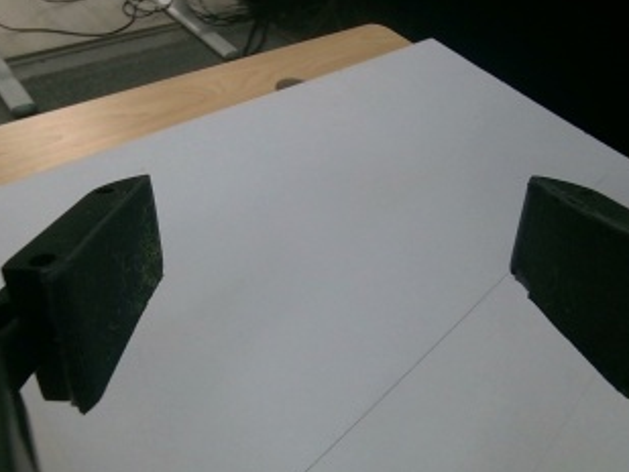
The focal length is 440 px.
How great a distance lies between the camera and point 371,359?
0.975 feet

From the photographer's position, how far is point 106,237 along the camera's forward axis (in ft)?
0.254

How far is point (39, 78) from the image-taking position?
4.913ft

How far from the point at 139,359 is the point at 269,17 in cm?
204.1

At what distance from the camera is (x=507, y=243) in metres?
0.397

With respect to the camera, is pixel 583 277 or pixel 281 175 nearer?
pixel 583 277

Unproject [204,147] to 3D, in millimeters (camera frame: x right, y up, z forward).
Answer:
(-101, 81, 406)

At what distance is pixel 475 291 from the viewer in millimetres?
354

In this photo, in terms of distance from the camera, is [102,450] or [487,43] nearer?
[102,450]

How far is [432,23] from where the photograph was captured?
1380 millimetres

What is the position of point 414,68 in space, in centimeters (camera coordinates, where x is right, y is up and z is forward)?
(13.1, 22.1, 58.3)

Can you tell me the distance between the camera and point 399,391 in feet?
0.938

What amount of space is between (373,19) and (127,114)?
1.335m

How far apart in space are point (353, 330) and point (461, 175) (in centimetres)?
22.5

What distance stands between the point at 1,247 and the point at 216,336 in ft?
0.541

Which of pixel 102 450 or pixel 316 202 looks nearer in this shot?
pixel 102 450

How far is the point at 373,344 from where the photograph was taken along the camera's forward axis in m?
0.305

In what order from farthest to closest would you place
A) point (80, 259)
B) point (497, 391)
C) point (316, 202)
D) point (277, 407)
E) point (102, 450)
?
point (316, 202)
point (497, 391)
point (277, 407)
point (102, 450)
point (80, 259)

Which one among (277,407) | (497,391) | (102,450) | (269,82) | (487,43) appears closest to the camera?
(102,450)

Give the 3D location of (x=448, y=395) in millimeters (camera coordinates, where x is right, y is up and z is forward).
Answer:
(89, -105, 291)

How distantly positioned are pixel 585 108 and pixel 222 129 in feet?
3.051

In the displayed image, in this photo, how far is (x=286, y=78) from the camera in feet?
1.804

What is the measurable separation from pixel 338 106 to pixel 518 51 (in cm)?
88.2
